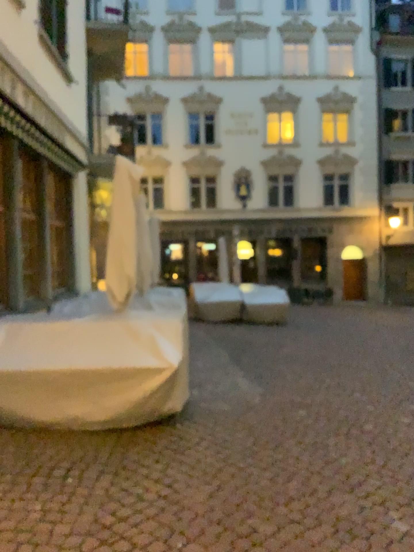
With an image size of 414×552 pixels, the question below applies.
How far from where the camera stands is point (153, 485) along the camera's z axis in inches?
117

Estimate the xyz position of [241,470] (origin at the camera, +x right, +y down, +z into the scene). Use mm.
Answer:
(246, 1393, 3248)

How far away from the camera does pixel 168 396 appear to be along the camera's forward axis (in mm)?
3965

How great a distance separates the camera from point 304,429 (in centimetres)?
413

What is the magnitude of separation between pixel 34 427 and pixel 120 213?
78.3 inches

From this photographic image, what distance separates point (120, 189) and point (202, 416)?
7.31ft

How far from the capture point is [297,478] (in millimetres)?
3164

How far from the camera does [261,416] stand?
14.4 feet

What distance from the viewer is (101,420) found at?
3816 millimetres

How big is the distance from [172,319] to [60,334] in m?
0.99

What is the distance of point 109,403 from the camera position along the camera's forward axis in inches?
150

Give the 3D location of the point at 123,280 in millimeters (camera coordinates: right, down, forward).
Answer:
(-783, 98, 4391)

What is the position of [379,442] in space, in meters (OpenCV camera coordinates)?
(1.45, 1.44, 3.90)

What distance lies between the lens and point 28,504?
2.69 meters

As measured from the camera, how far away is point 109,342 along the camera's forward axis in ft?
13.1

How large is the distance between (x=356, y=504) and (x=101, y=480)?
1.60 metres
